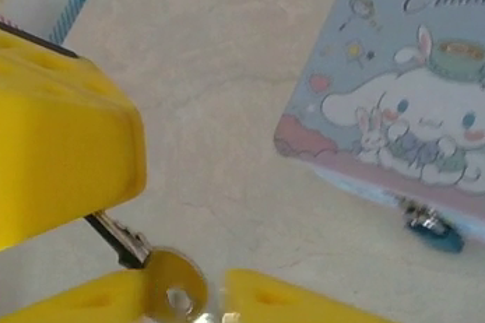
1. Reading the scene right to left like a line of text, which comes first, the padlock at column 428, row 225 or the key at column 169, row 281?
the padlock
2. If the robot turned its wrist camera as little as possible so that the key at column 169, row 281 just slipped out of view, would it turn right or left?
right
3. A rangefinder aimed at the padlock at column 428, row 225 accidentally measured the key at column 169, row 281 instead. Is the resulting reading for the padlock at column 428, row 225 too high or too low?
too low
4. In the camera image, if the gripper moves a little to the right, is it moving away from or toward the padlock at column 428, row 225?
toward
